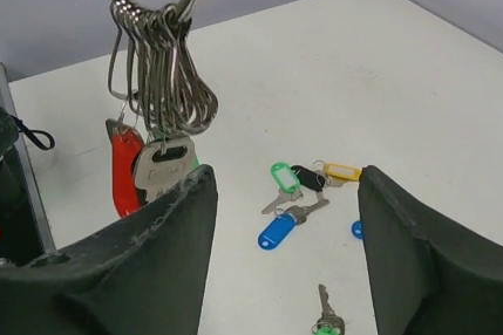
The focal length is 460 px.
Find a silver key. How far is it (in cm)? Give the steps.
Location: (156, 173)
Edge pixels: (134, 185), (192, 140)
Size in pixels = √((192 - 134)² + (185 - 140)²) = 73 px
Actual size ≈ 2.7 cm
Depth = focal length · actual size / size in pixels = 460 · 2.7 / 73 = 17.0 cm
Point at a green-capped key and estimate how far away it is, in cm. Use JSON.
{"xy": [331, 326], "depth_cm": 40.2}
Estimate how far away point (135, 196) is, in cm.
17.2
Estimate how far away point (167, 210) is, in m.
0.102
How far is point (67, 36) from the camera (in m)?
0.744
